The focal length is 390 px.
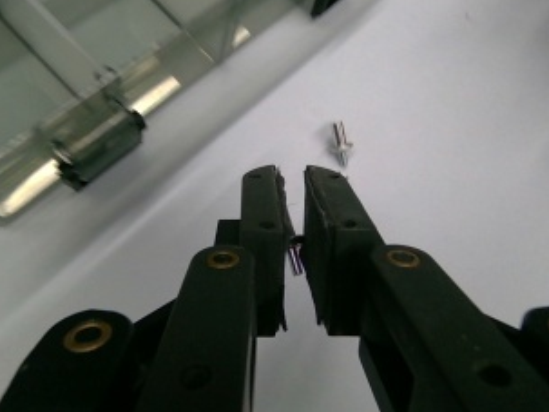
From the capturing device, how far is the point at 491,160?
0.575 ft

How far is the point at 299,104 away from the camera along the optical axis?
158 millimetres

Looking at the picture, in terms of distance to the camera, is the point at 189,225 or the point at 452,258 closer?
the point at 189,225

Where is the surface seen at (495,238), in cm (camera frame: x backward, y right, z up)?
(-16.6, 9.2, -1.4)

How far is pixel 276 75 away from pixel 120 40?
6.1 cm

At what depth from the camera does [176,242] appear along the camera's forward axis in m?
0.133

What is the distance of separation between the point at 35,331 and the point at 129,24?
0.112 metres

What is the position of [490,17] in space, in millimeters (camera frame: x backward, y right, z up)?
(-197, 108, 95)

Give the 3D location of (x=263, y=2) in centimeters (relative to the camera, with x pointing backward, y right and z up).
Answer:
(-14.8, -0.4, 7.7)

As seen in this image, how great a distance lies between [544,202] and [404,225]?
0.073 metres

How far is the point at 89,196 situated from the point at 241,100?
66 millimetres

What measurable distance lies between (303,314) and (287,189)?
0.045 meters

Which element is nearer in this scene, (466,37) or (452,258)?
(452,258)

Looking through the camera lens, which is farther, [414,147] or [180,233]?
[414,147]

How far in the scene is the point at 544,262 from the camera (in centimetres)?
16.9

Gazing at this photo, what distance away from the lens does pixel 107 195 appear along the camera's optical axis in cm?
13.1

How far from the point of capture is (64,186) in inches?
5.05

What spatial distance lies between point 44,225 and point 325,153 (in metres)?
0.103

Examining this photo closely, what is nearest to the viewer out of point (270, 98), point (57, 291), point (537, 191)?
point (57, 291)

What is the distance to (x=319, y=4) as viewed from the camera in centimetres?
15.8

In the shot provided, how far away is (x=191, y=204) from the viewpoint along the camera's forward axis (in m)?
0.138

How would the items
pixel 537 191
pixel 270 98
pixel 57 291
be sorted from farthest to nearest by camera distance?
pixel 537 191
pixel 270 98
pixel 57 291

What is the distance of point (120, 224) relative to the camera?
5.12 inches
